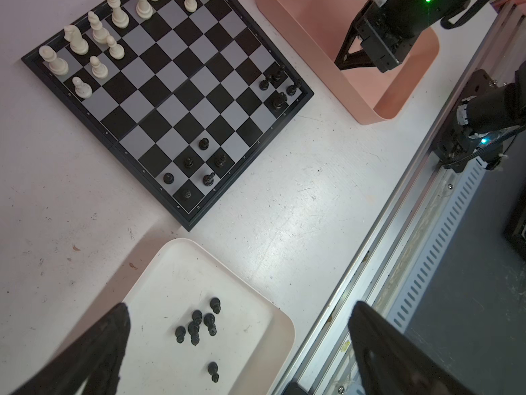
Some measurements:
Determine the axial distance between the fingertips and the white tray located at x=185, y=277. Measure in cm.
14.3
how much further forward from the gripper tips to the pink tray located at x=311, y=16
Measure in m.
0.369
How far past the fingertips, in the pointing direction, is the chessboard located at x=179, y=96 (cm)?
23.5
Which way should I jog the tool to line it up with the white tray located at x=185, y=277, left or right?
left
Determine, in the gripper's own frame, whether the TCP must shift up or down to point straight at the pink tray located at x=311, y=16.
up
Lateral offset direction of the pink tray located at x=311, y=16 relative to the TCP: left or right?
right
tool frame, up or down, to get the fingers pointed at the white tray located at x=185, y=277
down
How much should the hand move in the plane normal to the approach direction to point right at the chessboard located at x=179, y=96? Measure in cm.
left 6.8 / up 5.9
